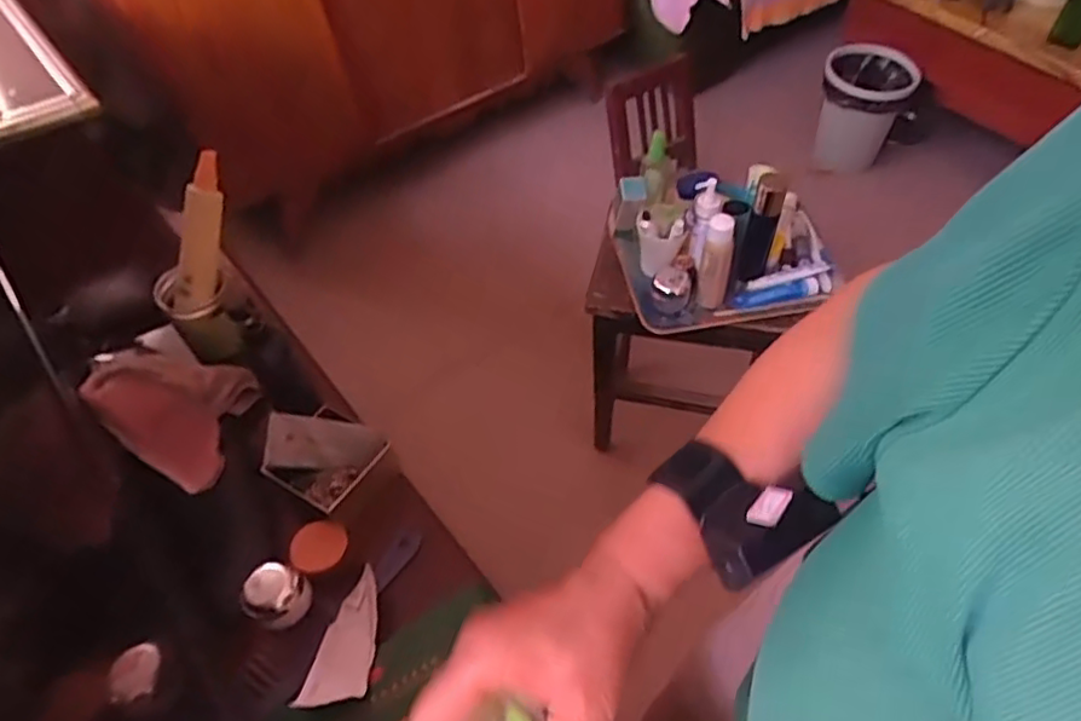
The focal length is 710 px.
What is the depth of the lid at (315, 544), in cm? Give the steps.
Endpoints: (289, 547), (347, 547)
True size ≈ 6.1 cm
Size in pixels = 347 − 289 = 58 px
Depth = focal length × true size / size in pixels = 710 × 6.1 / 58 = 74.7 cm
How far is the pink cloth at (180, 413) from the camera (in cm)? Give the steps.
Endpoints: (79, 389), (224, 464)
True size ≈ 18.6 cm
Size in pixels = √((224 − 79)² + (464 − 389)²) = 163 px
Depth = focal length × true size / size in pixels = 710 × 18.6 / 163 = 81.0 cm
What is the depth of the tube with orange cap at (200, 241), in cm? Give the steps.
Endpoints: (206, 149), (195, 312)
True size ≈ 19.4 cm
Size in pixels = √((206 − 195)² + (312 − 149)²) = 163 px
Depth = focal length × true size / size in pixels = 710 × 19.4 / 163 = 84.5 cm
